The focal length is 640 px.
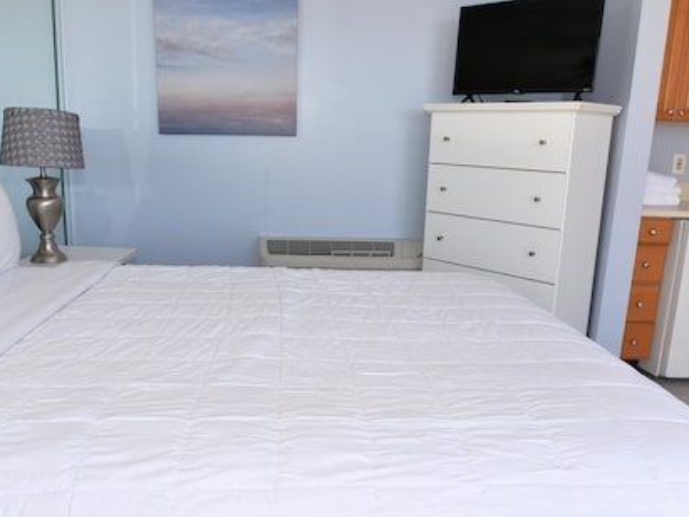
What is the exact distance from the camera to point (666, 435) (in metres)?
1.23

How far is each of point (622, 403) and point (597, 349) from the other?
392 millimetres

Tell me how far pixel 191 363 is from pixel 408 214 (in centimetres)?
266

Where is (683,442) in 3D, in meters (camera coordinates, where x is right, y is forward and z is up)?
(0.62, 1.21, -0.34)

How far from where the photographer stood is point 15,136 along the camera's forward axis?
2599 mm

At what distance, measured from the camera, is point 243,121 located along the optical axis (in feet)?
12.2

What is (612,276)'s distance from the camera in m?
3.31

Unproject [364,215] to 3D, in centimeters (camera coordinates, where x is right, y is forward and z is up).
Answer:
(12, 396, 26)

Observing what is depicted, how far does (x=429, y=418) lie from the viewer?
1.25 metres

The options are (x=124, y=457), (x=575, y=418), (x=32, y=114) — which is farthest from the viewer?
(x=32, y=114)

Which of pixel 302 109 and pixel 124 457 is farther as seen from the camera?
pixel 302 109

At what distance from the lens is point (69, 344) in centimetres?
156

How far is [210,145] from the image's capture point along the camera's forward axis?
3751 millimetres

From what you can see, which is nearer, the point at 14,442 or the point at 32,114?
the point at 14,442

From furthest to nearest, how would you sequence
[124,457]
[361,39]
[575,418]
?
[361,39], [575,418], [124,457]

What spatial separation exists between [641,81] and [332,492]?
9.15 ft

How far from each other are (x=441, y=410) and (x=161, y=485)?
22.0 inches

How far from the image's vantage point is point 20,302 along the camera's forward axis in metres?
1.82

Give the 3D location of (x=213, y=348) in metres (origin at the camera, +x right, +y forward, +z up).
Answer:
(-0.33, 1.59, -0.22)

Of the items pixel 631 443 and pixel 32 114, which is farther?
pixel 32 114

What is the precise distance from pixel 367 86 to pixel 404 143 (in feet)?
1.30

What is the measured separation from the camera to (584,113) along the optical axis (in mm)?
3032

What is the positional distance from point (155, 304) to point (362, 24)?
95.1 inches
